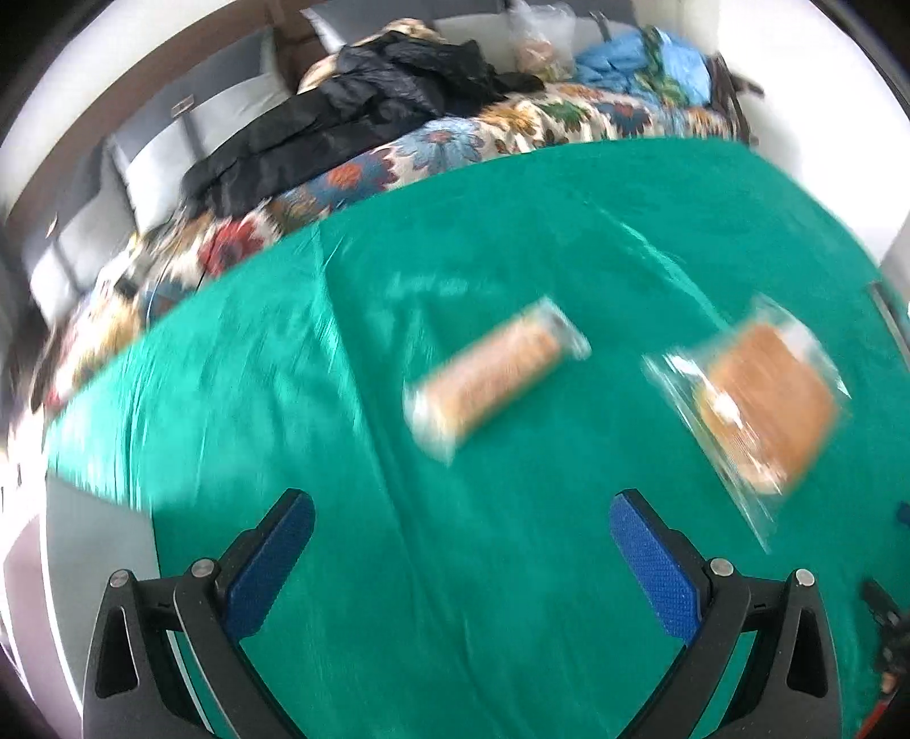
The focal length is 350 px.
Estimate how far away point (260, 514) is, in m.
0.172
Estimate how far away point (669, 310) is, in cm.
20.0
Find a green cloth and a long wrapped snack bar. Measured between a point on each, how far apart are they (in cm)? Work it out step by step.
Green cloth: at (511, 540), depth: about 15.4 cm
Long wrapped snack bar: at (495, 374), depth: about 18.4 cm
Difference in the image plane: about 7.9 cm
Depth difference = 18.4 - 15.4 = 3.0 cm
Straight-line distance = sqrt(difference in the image plane^2 + depth difference^2) = sqrt(7.9^2 + 3.0^2) = 8.5 cm
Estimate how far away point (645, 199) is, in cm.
26.0
